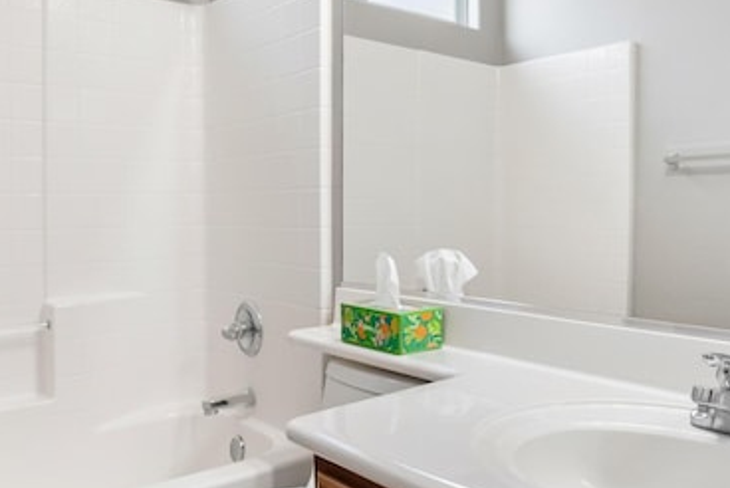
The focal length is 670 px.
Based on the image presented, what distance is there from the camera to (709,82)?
1070 millimetres

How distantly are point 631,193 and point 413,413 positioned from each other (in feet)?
1.89

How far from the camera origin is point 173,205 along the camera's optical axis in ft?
7.97

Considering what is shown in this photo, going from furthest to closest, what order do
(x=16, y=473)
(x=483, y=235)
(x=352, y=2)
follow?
(x=16, y=473) → (x=352, y=2) → (x=483, y=235)

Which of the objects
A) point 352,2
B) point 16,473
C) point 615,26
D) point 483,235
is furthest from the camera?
point 16,473

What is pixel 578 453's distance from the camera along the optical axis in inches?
37.9

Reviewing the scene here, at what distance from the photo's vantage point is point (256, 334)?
217 cm

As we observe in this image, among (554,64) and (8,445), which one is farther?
(8,445)

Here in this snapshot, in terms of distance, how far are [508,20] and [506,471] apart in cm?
99

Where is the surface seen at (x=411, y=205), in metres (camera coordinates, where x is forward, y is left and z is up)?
(1.70, -0.12, 0.10)

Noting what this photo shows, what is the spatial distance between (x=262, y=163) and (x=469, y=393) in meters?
1.23

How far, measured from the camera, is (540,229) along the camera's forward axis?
1370 millimetres

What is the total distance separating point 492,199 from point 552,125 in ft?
0.73

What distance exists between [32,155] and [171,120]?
1.44ft

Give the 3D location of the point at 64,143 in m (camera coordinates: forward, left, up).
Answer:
(2.24, 0.93, 0.32)

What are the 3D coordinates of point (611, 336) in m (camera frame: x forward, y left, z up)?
(1.17, -0.45, -0.17)

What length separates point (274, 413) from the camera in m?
2.08

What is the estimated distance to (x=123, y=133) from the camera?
7.65 feet

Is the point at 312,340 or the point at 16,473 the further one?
the point at 16,473

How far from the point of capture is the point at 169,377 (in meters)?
2.43

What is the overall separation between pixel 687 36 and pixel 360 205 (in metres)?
0.96

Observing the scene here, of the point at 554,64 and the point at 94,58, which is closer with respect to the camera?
the point at 554,64

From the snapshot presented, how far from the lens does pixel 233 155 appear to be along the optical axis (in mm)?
2294
